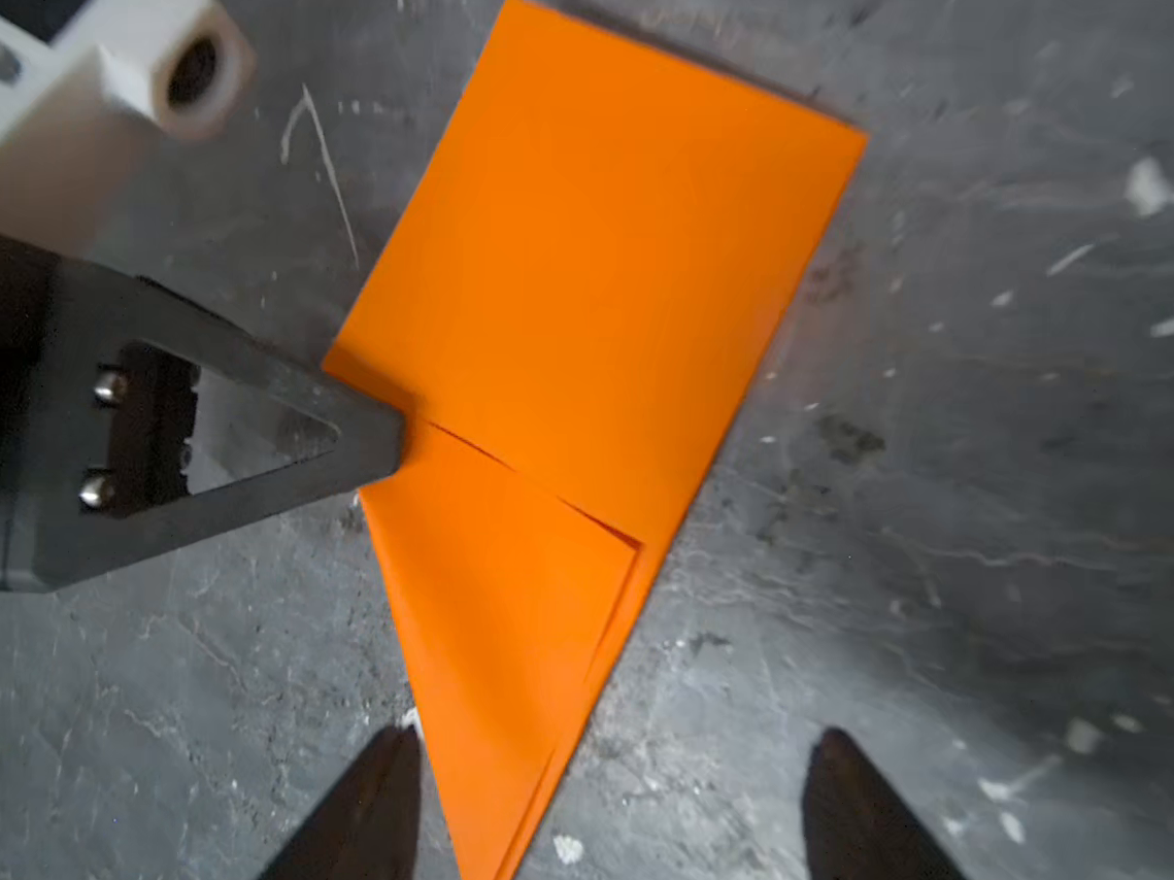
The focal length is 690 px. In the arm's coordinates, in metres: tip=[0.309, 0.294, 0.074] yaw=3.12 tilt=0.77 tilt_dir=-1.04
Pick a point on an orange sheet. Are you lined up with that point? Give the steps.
Orange sheet: pixel (583, 281)
Spot straight below the gripper: (742, 653)
Offset right in the image: about -0.035 m
Offset up in the image: about 0.081 m
Image right, in the arm's axes = (cos(yaw), sin(yaw)) = (cos(3.12), sin(3.12)) = (-1.000, 0.022)
Image up, in the arm's axes = (-sin(yaw), cos(yaw)) = (-0.022, -1.000)
Move = offset right * image right + offset up * image up = -0.035 * (-1.000, 0.022) + 0.081 * (-0.022, -1.000) = (0.033, -0.082) m
New position = tip + move = (0.309, 0.294) + (0.033, -0.082) = (0.342, 0.212) m
Distance to move = sqrt(0.033^2 + (-0.082)^2) = 0.088 m
Lined up (within 0.02 m)? 0.088 >= 0.02, so no
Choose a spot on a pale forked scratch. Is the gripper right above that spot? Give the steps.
Pale forked scratch: pixel (301, 106)
Spot straight below the gripper: (742, 653)
Offset right in the image: about -0.149 m
Offset up in the image: about 0.157 m
Image right, in the arm's axes = (cos(yaw), sin(yaw)) = (cos(3.12), sin(3.12)) = (-1.000, 0.022)
Image up, in the arm's axes = (-sin(yaw), cos(yaw)) = (-0.022, -1.000)
Move = offset right * image right + offset up * image up = -0.149 * (-1.000, 0.022) + 0.157 * (-0.022, -1.000) = (0.146, -0.160) m
New position = tip + move = (0.309, 0.294) + (0.146, -0.160) = (0.455, 0.134) m
Distance to move = sqrt(0.146^2 + (-0.160)^2) = 0.217 m
Lined up (within 0.02 m)? 0.217 >= 0.02, so no
